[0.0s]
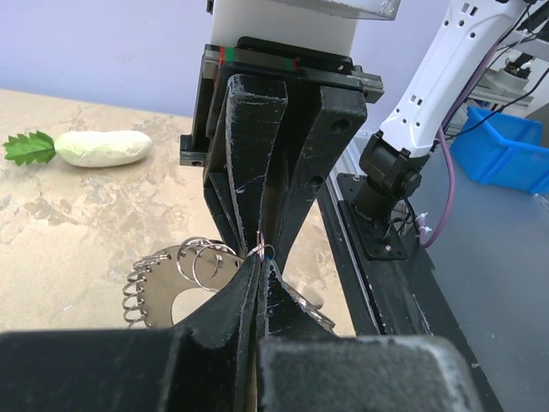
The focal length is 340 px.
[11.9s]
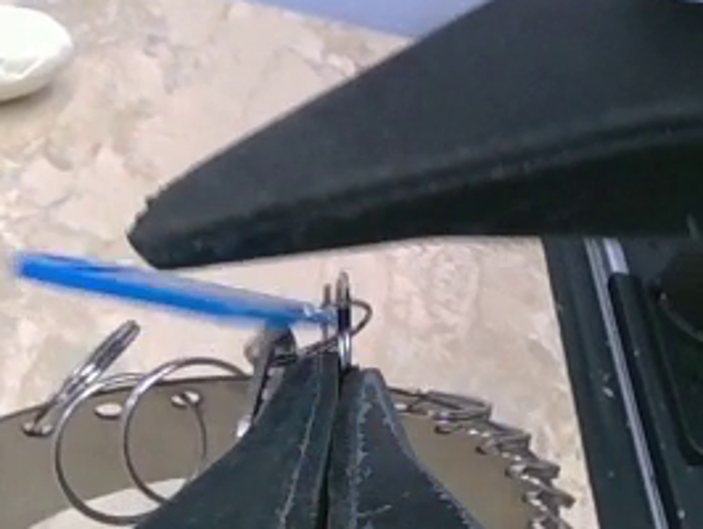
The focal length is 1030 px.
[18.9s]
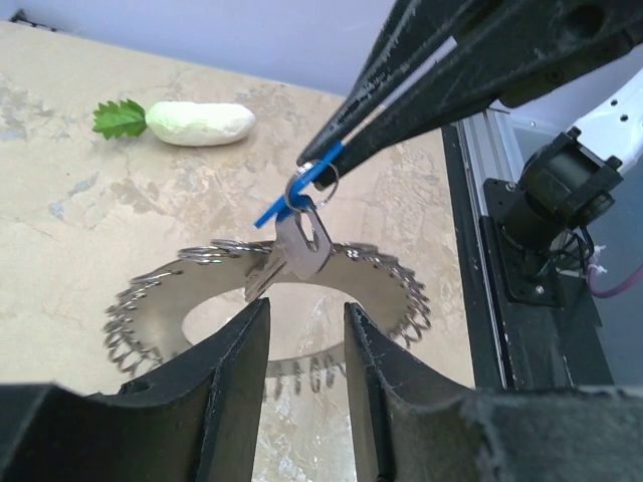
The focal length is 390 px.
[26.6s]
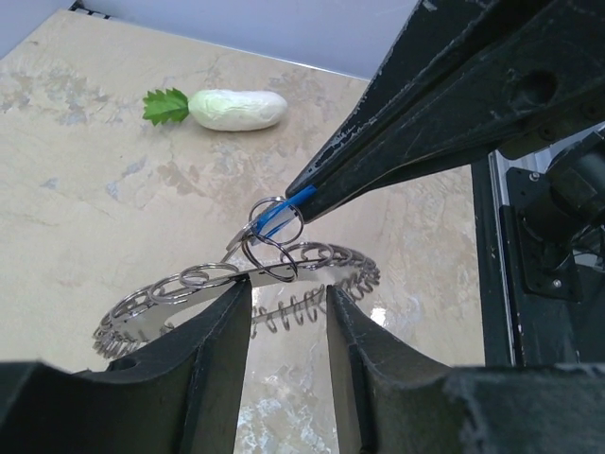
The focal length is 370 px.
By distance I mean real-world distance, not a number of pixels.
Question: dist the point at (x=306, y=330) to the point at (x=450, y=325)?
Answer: 159 mm

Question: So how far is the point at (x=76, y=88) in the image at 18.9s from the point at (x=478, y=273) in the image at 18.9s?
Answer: 580 mm

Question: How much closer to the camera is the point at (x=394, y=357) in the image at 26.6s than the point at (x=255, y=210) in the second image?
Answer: 48 mm

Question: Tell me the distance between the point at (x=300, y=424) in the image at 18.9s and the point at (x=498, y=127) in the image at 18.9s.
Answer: 573 mm

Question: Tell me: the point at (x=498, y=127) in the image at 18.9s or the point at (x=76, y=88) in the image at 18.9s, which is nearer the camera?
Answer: the point at (x=76, y=88) in the image at 18.9s

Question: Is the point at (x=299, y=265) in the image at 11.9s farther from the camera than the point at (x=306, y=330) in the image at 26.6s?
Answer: yes

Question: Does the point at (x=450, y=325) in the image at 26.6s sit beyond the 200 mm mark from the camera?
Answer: yes

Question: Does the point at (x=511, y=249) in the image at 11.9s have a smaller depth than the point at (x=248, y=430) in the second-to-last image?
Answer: no

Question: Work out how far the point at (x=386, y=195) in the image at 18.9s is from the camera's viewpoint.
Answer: 517 mm

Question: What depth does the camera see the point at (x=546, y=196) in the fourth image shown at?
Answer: 440 mm

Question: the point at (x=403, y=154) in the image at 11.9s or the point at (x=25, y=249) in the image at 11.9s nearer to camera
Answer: the point at (x=403, y=154) in the image at 11.9s

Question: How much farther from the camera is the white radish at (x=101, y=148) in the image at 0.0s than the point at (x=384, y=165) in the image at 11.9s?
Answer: 354 mm

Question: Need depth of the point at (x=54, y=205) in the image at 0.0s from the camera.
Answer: 434 mm

